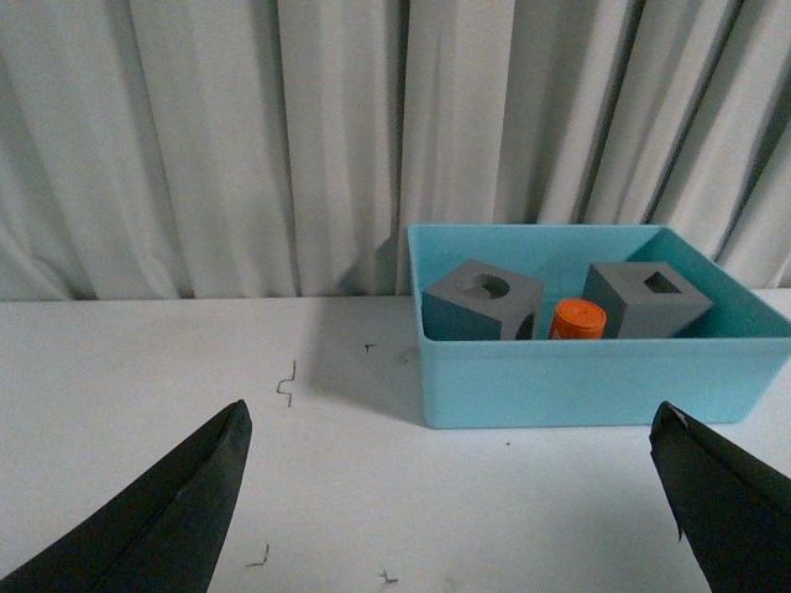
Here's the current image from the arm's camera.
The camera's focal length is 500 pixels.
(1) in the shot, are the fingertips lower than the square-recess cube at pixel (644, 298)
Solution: yes
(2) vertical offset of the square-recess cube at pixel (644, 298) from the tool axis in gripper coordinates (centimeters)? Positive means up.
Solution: -16.5
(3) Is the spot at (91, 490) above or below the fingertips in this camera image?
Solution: below
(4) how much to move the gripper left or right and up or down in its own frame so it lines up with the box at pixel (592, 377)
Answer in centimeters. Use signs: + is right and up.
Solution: [15.5, -18.6]
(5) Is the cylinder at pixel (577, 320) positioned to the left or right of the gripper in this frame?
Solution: right
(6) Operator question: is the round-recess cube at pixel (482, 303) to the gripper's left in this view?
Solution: no
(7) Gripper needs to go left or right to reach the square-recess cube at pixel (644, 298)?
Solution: right
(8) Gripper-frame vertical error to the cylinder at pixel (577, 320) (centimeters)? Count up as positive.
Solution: -16.7
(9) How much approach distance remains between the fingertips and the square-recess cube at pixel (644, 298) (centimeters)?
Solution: 33.9
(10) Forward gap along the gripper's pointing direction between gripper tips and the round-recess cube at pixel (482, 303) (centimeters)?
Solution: 32.6
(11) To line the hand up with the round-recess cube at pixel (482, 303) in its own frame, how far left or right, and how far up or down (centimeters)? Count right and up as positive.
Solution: [7.4, -16.3]
